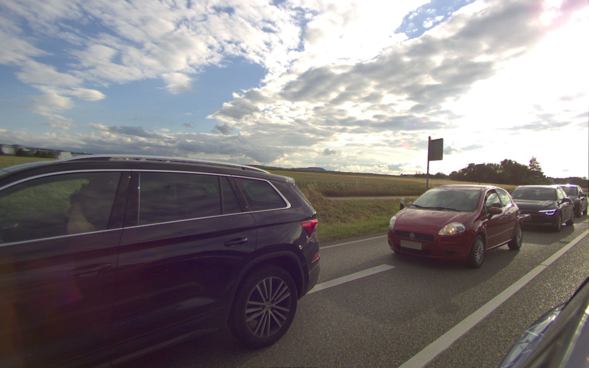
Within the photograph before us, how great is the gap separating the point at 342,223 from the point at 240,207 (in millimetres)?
8734

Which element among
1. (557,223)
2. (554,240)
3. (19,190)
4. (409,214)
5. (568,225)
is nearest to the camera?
(19,190)

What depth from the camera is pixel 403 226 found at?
576 cm

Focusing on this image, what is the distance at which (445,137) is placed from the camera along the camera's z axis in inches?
563

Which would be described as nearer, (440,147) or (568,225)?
(568,225)

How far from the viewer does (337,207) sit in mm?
14400

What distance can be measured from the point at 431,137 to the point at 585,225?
6517mm

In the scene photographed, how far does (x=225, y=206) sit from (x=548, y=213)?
1106 cm

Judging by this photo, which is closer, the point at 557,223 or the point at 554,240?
the point at 554,240

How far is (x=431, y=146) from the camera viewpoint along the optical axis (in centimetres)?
1502

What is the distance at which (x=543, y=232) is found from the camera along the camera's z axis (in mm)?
9217

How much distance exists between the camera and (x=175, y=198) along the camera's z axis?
7.81 ft

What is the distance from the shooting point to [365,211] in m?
14.8

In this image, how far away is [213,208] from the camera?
2.73m

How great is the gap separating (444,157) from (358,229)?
24.4 ft

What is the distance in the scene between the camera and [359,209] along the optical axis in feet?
48.1

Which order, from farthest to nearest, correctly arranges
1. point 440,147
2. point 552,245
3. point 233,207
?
1. point 440,147
2. point 552,245
3. point 233,207

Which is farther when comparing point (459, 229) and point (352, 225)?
point (352, 225)

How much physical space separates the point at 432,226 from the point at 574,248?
14.6 ft

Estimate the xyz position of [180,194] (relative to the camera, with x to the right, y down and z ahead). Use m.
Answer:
(-0.85, 0.10, 2.35)

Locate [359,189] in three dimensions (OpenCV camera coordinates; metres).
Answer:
(5.00, 0.60, 22.25)

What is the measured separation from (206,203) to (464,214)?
4788 millimetres

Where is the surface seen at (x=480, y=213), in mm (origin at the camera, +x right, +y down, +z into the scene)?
(3486, 582, 5578)
